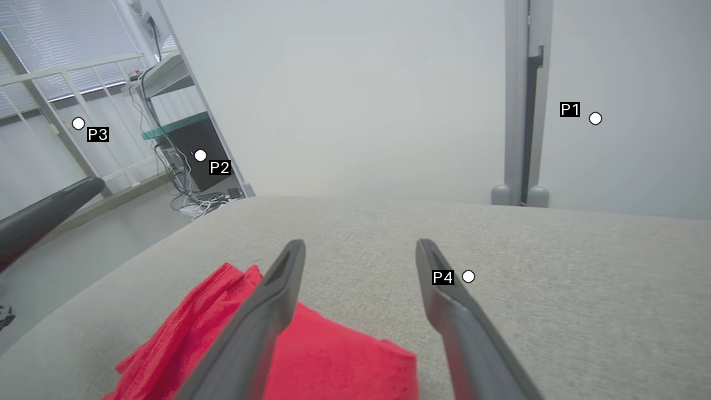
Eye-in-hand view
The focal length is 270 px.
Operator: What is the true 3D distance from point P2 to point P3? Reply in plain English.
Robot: distance from point P2 to point P3 is roughly 1.17 m
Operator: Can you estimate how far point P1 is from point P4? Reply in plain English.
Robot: Measured in 3D, the distance from point P4 to point P1 is 0.47 m.
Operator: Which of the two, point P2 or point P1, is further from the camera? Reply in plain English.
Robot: Ranking point P2 and point P1 by depth, the farther comes out as point P2.
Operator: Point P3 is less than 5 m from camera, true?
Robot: yes
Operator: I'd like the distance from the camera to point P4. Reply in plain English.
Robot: In this image, the depth of point P4 is roughly 0.24 m.
